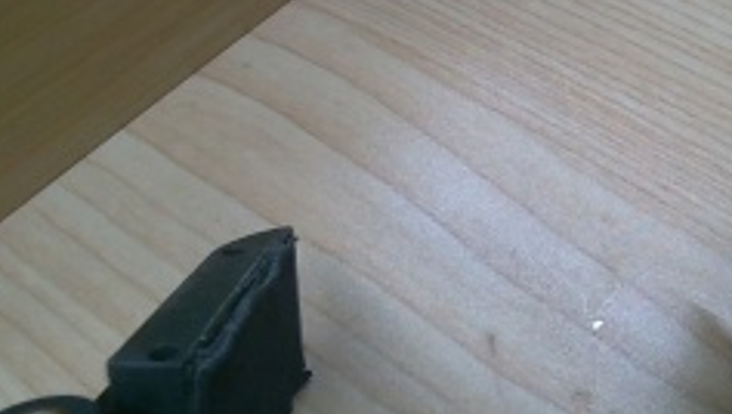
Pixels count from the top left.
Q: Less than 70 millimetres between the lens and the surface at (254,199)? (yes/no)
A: No.
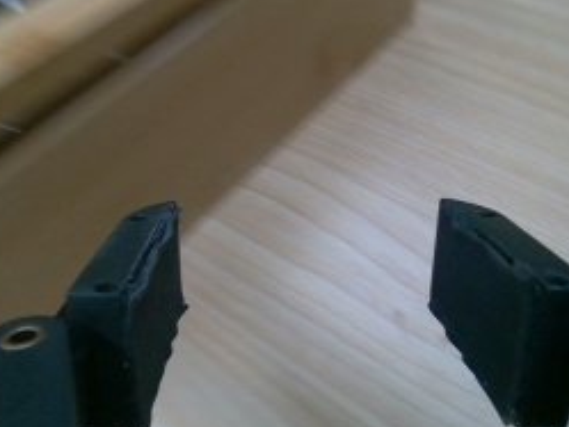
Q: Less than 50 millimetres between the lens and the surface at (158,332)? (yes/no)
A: No.
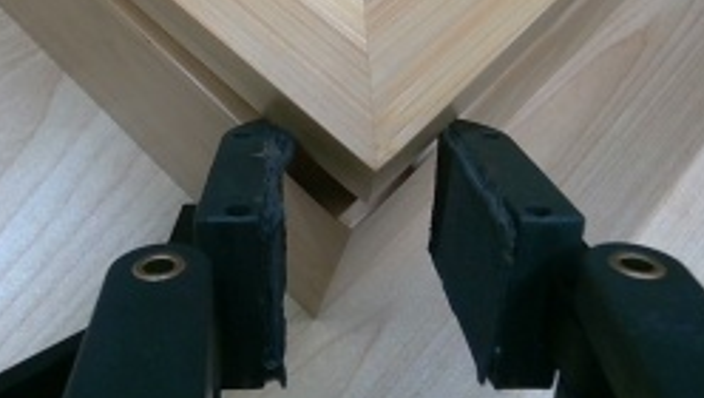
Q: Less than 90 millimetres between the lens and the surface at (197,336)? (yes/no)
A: Yes.
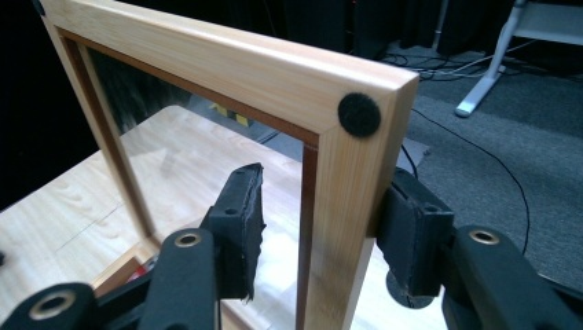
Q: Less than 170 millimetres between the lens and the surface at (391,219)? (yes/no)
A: Yes.
